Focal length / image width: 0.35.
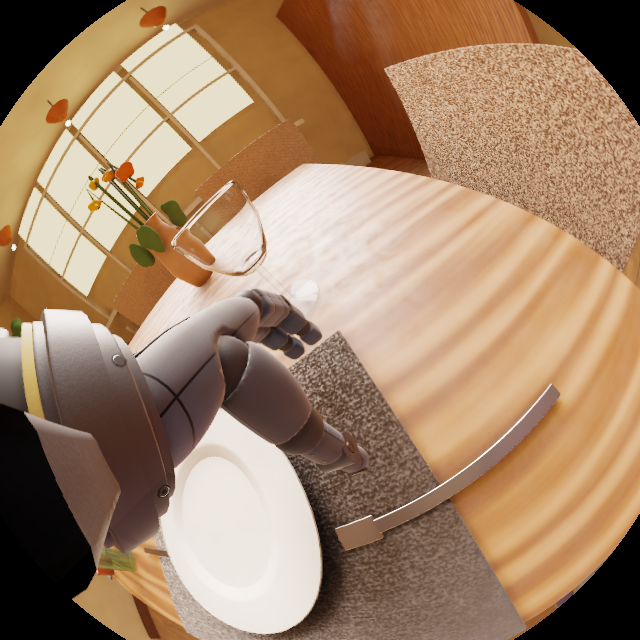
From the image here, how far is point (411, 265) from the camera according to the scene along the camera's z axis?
213mm

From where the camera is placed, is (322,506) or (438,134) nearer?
(322,506)

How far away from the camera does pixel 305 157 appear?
844 mm

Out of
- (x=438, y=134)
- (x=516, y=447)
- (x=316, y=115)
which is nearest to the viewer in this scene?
(x=516, y=447)

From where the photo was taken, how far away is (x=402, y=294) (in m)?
0.20

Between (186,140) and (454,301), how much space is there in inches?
109.81

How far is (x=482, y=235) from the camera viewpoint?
18.0 cm

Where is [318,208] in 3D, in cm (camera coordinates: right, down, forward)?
(-0.3, -21.7, 40.2)

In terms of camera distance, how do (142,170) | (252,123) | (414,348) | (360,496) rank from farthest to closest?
(252,123), (142,170), (414,348), (360,496)

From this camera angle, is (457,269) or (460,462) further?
(457,269)

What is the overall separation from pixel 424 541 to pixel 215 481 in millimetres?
207

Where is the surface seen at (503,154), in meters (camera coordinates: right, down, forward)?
(0.342, -0.308, 0.236)

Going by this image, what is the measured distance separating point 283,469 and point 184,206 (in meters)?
2.77

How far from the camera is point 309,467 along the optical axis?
153 millimetres

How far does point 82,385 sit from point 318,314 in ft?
0.75

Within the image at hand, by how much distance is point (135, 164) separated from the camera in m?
1.35

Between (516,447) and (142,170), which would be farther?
(142,170)

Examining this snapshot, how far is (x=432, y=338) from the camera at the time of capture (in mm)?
164

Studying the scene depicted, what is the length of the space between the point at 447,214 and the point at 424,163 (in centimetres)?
222.4

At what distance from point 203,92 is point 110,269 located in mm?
2347

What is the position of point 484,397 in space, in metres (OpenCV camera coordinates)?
(0.112, 0.053, 0.119)

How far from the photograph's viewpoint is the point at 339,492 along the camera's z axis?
130 millimetres

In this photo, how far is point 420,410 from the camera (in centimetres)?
14.0
